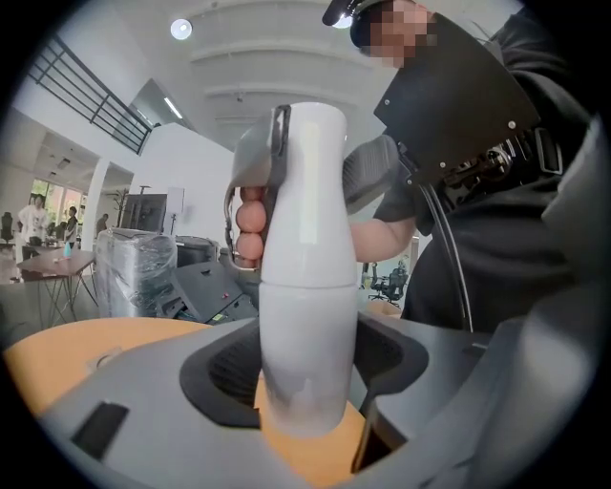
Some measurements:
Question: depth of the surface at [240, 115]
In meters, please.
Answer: Its depth is about 5.31 m.

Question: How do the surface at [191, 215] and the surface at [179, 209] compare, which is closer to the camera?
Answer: The surface at [179, 209] is closest.

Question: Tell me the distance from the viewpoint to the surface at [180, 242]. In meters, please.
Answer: Maybe 1.71 m.

